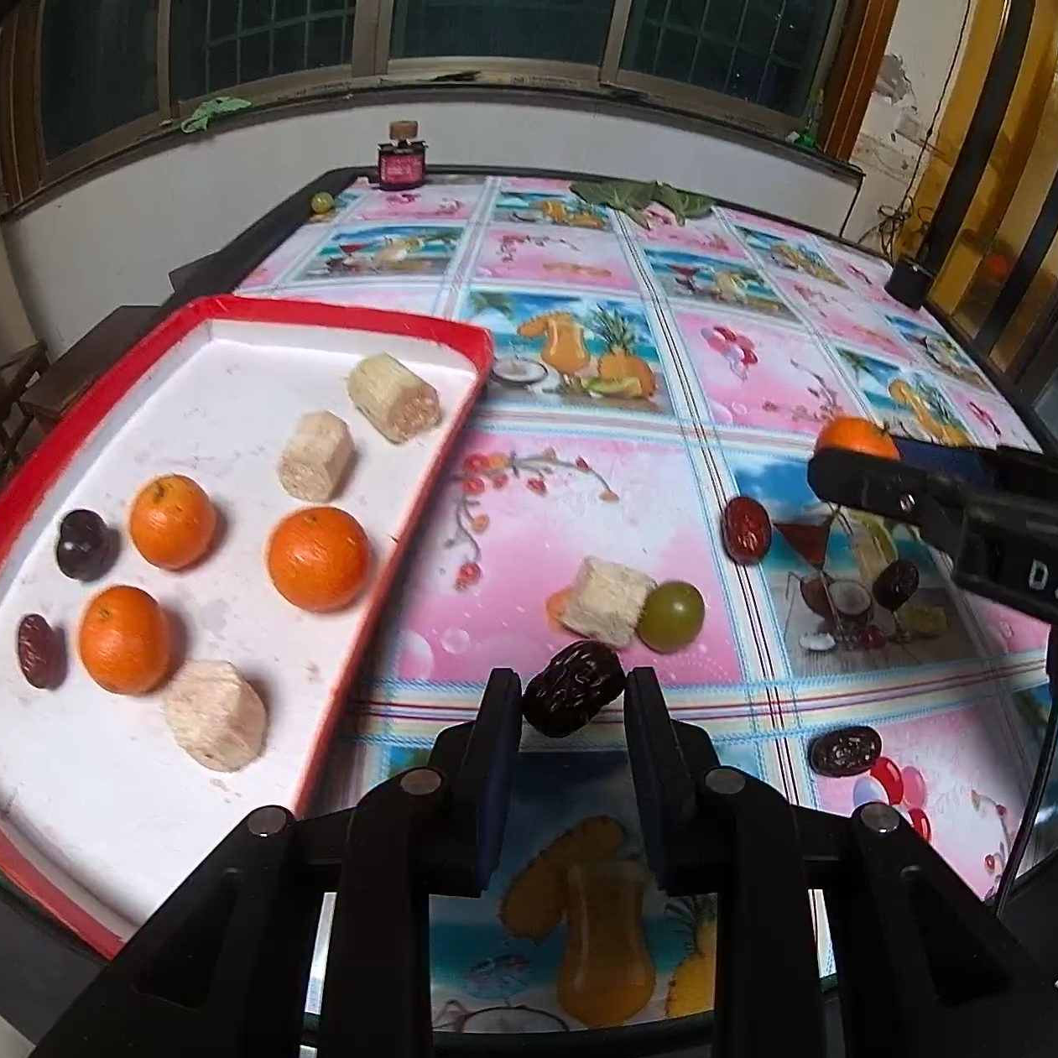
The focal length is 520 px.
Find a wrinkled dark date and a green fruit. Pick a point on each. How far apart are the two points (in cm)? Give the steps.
Wrinkled dark date: pixel (585, 675), depth ≈ 11.9 cm
Green fruit: pixel (673, 611), depth ≈ 16.9 cm
Offset in the image plane ≈ 3.2 cm
Depth offset = 16.9 - 11.9 = 5.0 cm
Straight-line distance = √(offset in the image plane² + depth offset²) = √(3.2² + 5.0²) = 5.9 cm
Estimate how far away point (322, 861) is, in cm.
6.4
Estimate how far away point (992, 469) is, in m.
0.140
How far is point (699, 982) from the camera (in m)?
0.113
